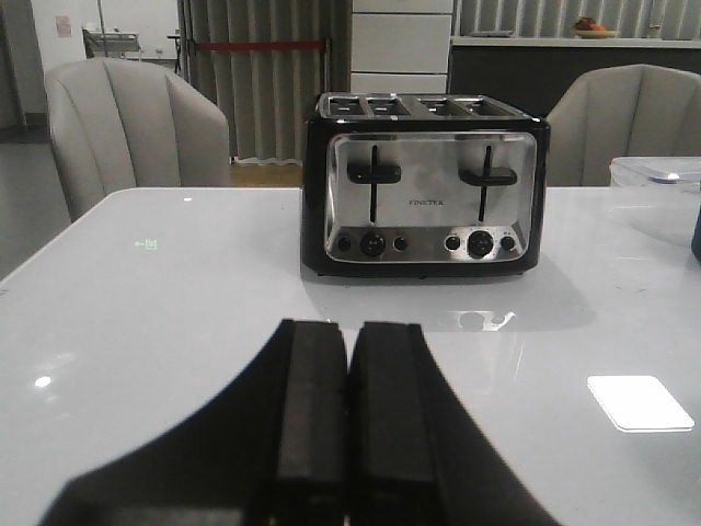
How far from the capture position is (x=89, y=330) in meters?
0.489

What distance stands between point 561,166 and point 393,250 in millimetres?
1312

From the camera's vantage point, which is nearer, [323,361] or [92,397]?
[323,361]

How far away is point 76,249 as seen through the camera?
0.662m

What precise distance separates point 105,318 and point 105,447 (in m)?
0.181

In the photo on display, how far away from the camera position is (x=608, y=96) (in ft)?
5.505

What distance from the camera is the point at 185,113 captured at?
1635mm

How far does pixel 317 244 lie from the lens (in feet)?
1.869

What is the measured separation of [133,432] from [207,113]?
1.409 metres

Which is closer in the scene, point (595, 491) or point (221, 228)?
point (595, 491)

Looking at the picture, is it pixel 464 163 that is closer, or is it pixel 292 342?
pixel 292 342

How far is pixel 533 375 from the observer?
435 mm

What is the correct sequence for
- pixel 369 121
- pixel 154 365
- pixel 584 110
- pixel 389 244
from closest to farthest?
1. pixel 154 365
2. pixel 369 121
3. pixel 389 244
4. pixel 584 110

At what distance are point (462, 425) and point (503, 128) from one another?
19.28 inches

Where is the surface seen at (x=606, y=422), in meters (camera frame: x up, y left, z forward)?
(-0.131, -0.181, 0.385)

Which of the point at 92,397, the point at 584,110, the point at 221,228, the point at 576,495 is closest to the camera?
the point at 576,495

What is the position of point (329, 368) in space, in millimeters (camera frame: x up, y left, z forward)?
(-24, 4, 100)

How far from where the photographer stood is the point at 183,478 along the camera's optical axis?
0.214 ft

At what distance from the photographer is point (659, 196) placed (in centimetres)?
71.8

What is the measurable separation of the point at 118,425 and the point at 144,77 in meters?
1.411

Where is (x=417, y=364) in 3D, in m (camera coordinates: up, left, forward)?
(-0.024, -0.012, 0.101)

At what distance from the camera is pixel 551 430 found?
0.377m

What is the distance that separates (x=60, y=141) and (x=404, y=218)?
1.169 meters
